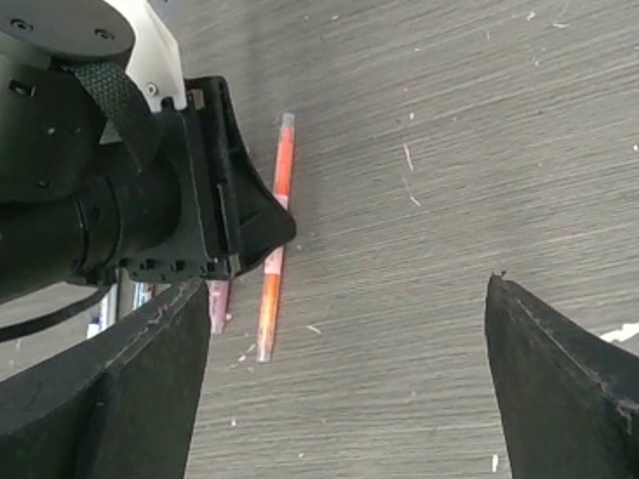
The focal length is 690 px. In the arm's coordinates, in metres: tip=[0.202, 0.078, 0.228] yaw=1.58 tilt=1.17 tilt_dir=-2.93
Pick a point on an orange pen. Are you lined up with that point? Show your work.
Orange pen: pixel (284, 155)
Where the gripper would land if lowered vertically: (536, 344)
Offset right in the image ≈ -0.145 m
Offset up in the image ≈ 0.118 m
Image right, in the arm's axes = (cos(yaw), sin(yaw)) = (cos(1.58), sin(1.58)) = (-0.009, 1.000)
Image up, in the arm's axes = (-sin(yaw), cos(yaw)) = (-1.000, -0.009)
Move = offset right · image right + offset up · image up = -0.145 · (-0.009, 1.000) + 0.118 · (-1.000, -0.009) = (-0.117, -0.146) m
New position = tip + move = (0.202, 0.078) + (-0.117, -0.146) = (0.085, -0.068) m
Distance to move = √((-0.117)² + (-0.146)²) = 0.187 m
Lined up (within 0.02 m)? 0.187 ≥ 0.02, so no
